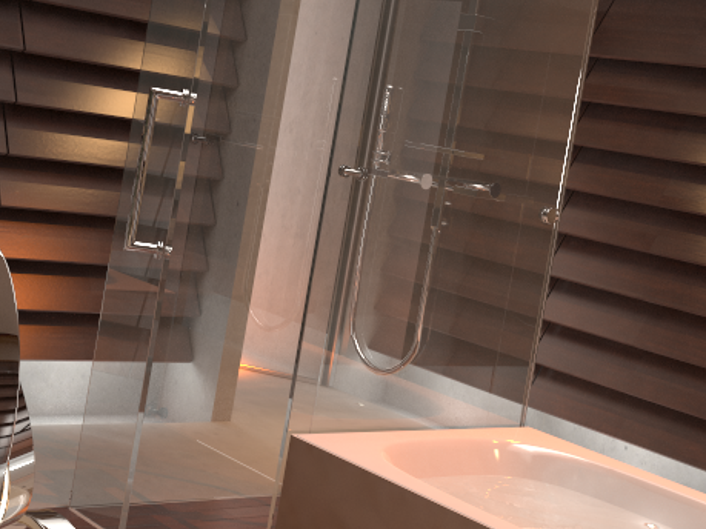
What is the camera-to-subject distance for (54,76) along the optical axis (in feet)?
16.3

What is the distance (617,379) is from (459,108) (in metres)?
2.36

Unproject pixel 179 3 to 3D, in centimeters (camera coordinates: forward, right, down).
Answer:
(347, -45, -67)

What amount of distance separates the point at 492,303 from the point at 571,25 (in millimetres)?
809

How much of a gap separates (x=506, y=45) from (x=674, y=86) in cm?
207

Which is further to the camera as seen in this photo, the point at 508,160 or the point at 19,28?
the point at 19,28

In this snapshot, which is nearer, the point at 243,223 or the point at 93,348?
the point at 243,223

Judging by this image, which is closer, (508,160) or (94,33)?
(508,160)

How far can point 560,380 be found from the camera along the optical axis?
19.5ft

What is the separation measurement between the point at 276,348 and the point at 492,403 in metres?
0.89

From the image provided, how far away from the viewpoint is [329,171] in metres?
3.35

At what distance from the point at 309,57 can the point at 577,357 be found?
208 cm

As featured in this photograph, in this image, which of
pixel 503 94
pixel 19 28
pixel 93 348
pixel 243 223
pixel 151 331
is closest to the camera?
pixel 151 331

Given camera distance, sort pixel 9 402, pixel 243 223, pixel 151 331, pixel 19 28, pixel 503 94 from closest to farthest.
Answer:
1. pixel 9 402
2. pixel 151 331
3. pixel 503 94
4. pixel 243 223
5. pixel 19 28

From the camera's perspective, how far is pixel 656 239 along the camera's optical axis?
556 centimetres

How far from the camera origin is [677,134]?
18.2ft

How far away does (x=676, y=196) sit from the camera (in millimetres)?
5494

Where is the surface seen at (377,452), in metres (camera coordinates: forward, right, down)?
(3.38, 0.06, 0.45)

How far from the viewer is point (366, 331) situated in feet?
11.6

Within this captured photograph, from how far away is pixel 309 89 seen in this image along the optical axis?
14.4 ft

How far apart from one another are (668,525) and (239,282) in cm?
152

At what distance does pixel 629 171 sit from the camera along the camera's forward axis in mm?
5703

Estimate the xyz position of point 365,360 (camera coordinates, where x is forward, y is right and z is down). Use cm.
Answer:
(355, 3, 24)
